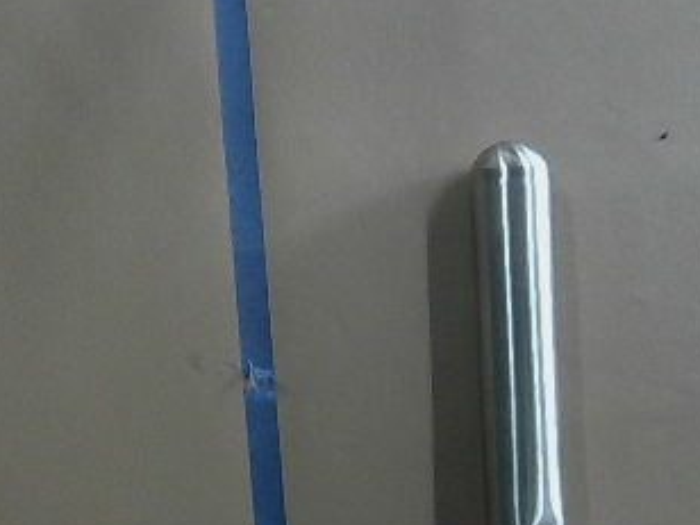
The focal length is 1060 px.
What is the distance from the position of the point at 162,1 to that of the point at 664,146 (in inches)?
6.53

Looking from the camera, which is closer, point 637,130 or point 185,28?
point 185,28

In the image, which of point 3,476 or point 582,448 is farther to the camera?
point 582,448

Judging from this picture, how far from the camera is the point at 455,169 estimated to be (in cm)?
33.7

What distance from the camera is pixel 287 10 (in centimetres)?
32.8

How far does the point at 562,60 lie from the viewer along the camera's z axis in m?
0.341

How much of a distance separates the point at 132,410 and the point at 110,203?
6.3 centimetres

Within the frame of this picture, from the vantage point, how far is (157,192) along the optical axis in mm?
323

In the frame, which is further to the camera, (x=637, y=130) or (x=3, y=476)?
(x=637, y=130)

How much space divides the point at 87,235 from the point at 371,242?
8.7 cm

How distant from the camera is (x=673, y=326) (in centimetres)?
34.7

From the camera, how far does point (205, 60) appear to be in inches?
12.79

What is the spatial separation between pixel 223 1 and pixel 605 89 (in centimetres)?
12.4

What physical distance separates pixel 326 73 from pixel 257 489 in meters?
0.131

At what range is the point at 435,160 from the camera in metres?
0.336

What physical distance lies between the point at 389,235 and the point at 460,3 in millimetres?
76

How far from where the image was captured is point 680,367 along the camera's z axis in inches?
13.70

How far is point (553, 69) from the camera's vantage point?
0.341m

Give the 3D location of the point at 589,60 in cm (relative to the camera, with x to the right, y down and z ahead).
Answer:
(7.7, -6.5, 34.2)

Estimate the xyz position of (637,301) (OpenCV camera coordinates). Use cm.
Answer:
(9.4, 1.3, 34.6)

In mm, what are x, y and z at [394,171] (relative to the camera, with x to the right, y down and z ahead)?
(14, -28, 334)
